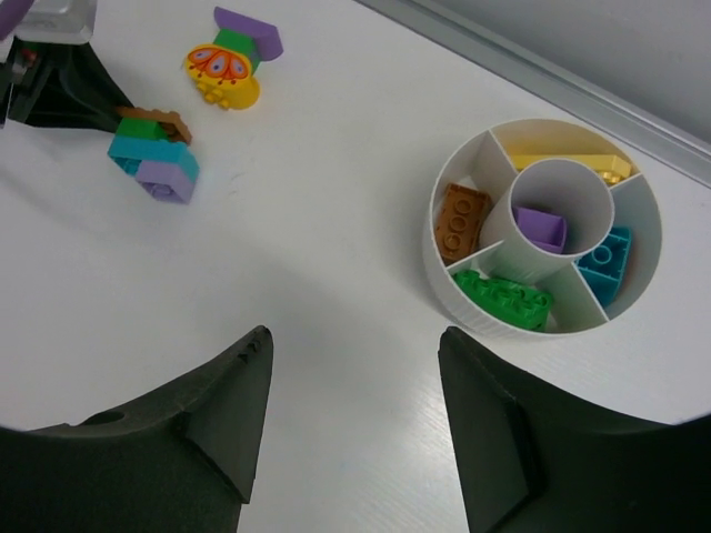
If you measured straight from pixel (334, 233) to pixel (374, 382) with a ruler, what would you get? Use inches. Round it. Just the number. 5
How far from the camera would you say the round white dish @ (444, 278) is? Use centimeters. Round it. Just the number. 28
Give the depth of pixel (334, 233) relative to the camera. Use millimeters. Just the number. 379
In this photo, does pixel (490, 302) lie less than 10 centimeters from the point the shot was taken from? No.
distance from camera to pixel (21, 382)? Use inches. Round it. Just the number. 14
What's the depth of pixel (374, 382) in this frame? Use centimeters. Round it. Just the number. 35
